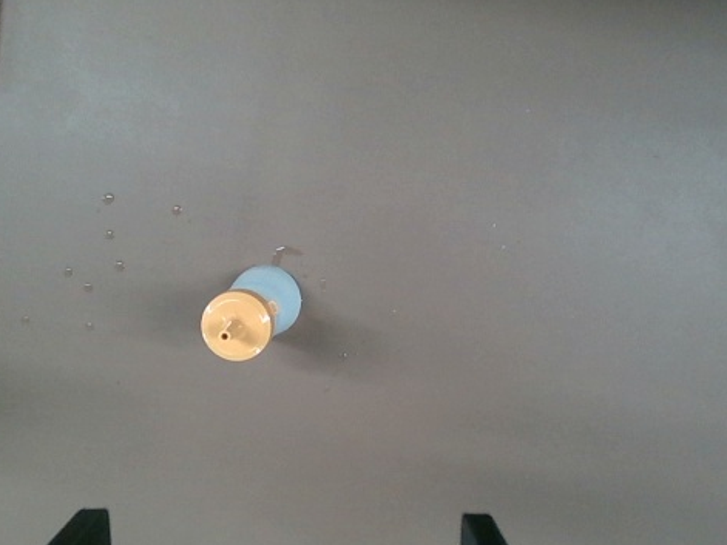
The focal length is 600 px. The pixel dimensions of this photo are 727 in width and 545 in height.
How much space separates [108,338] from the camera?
60.1 centimetres

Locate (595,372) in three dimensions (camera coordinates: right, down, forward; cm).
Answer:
(23.5, 10.3, 61.5)

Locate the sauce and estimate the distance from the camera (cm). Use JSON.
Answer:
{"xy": [241, 317], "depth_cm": 44.0}

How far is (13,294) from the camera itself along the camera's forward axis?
595 mm

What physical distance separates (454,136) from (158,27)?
0.30 metres

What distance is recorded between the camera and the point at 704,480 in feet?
2.05

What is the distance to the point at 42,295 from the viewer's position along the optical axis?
1.953ft

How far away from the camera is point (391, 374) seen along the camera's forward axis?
61.0cm

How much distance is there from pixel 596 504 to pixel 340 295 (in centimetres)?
34.8

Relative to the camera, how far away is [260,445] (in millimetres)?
613

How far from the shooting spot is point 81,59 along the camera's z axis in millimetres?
578

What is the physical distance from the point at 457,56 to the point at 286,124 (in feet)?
0.58

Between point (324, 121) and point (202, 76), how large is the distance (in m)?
0.13

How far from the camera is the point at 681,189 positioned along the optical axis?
602 millimetres

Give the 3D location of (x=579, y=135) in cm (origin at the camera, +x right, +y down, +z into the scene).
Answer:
(20.7, -13.2, 59.5)
